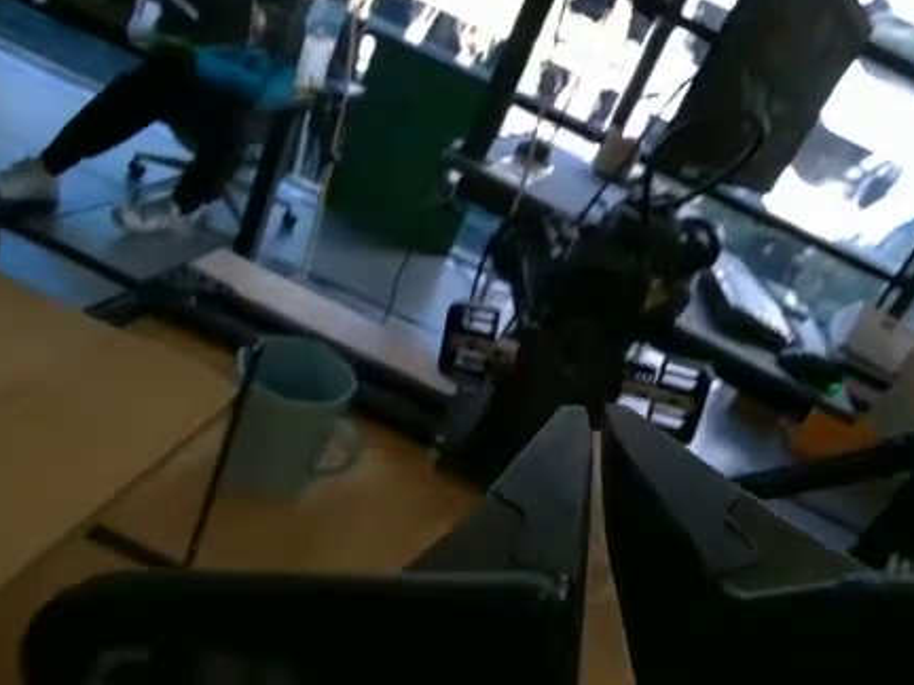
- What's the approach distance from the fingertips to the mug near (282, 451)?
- 13.2 inches
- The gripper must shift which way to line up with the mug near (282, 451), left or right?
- Left
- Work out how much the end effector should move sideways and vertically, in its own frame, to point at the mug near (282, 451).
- 7.4 inches to the left / 8.2 inches down
